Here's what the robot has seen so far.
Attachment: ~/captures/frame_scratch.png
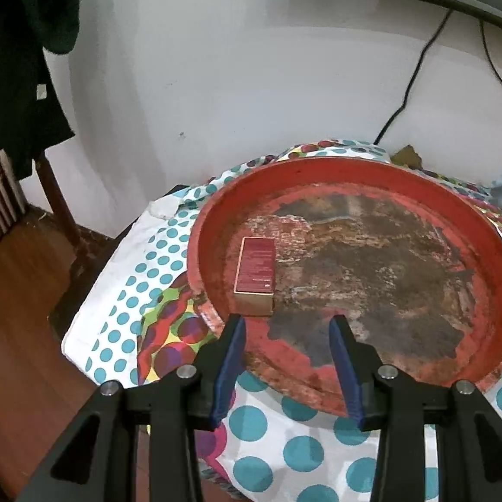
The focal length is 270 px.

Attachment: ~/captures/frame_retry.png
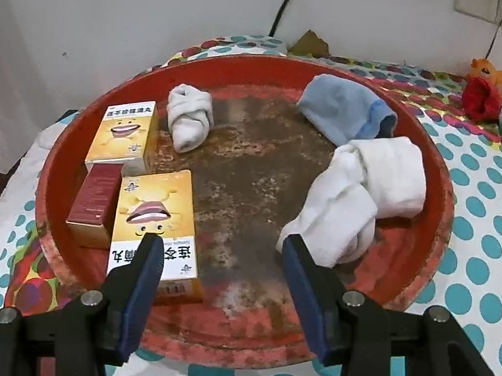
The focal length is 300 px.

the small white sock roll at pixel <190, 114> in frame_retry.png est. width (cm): 4.2
